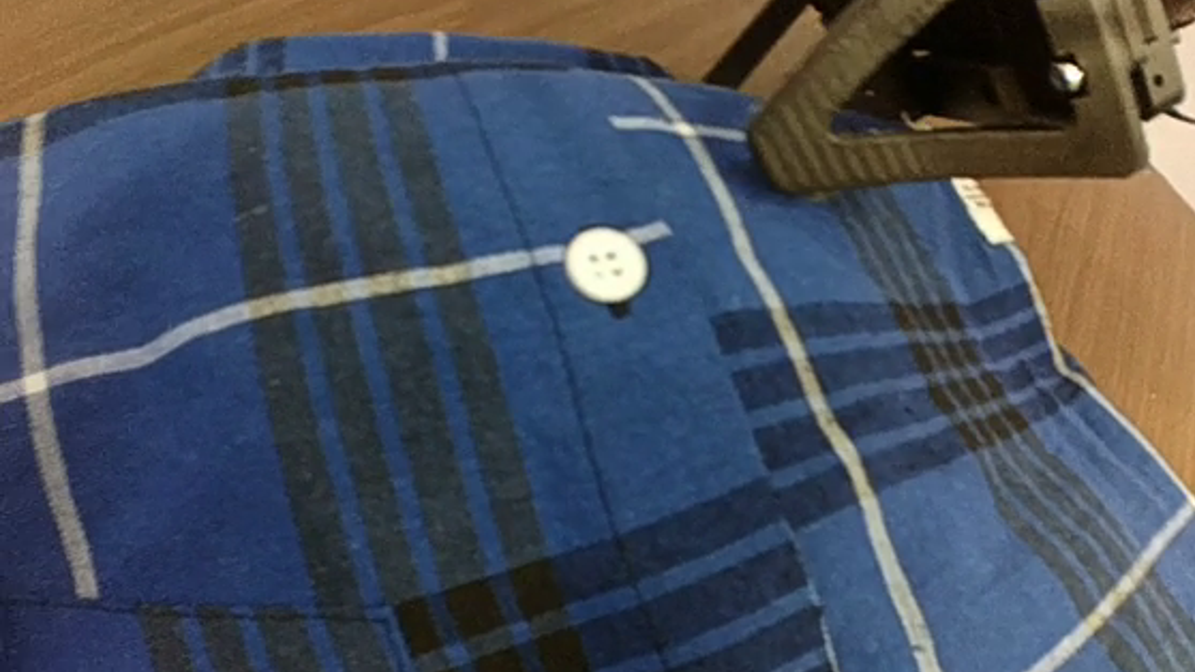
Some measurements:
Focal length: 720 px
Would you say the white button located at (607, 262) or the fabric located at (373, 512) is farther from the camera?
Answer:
The white button
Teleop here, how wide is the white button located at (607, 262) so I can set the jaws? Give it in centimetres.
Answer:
1.3 centimetres
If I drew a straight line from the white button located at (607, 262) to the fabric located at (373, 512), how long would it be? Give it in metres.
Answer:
0.053 metres
